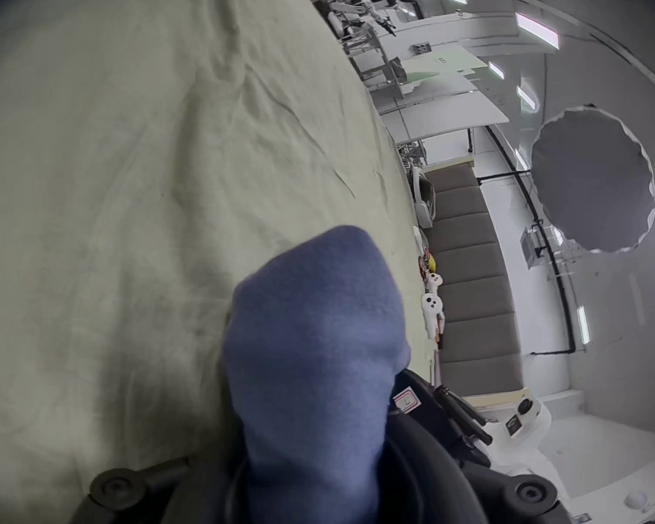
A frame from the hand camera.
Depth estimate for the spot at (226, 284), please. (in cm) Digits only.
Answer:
9.3
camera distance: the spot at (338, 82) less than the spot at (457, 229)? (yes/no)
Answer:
Yes.
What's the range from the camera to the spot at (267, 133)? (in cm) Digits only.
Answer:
14.3
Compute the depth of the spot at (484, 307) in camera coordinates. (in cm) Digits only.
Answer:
85.6
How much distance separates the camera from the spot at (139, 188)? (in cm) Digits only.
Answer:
6.5
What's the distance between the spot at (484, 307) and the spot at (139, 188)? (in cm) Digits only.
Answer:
106.9
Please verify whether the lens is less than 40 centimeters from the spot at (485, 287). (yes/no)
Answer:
No.
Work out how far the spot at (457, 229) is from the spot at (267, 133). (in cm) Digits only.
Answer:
108.8
